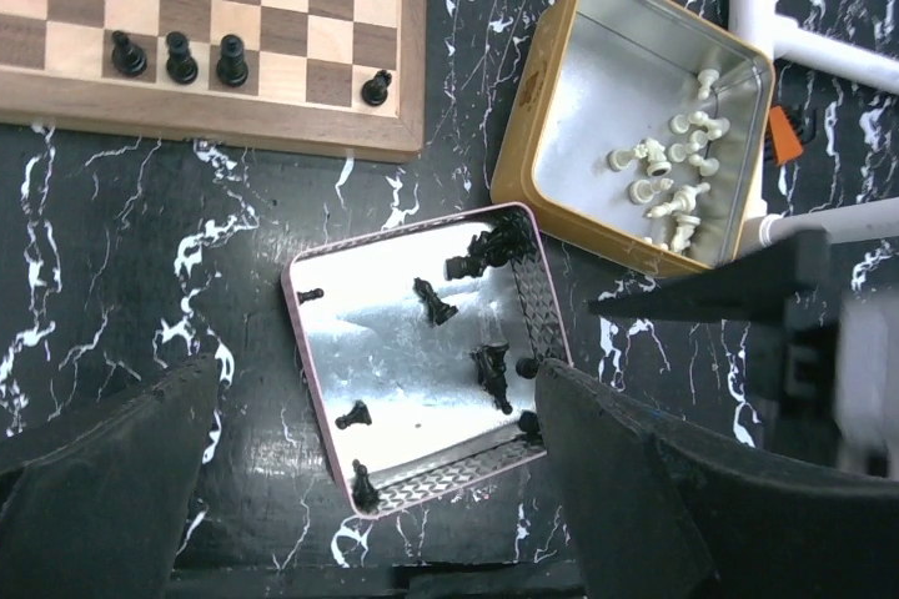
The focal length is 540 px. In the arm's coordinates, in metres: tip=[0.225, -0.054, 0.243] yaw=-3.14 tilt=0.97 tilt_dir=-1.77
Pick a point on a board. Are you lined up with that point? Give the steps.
Board: at (26, 71)
Spot straight below the gripper: (285, 350)
Offset right in the image ~ -0.155 m
Offset up in the image ~ 0.162 m
Image right, in the arm's axes = (cos(yaw), sin(yaw)) = (cos(-3.14), sin(-3.14)) = (-1.000, -0.002)
Image up, in the arm's axes = (-sin(yaw), cos(yaw)) = (0.002, -1.000)
Move = offset right * image right + offset up * image up = -0.155 * (-1.000, -0.002) + 0.162 * (0.002, -1.000) = (0.155, -0.162) m
New position = tip + move = (0.225, -0.054) + (0.155, -0.162) = (0.380, -0.216) m
Length of the move = sqrt(0.155**2 + (-0.162)**2) = 0.224 m
Lined up (within 0.02 m)? 0.224 >= 0.02, so no
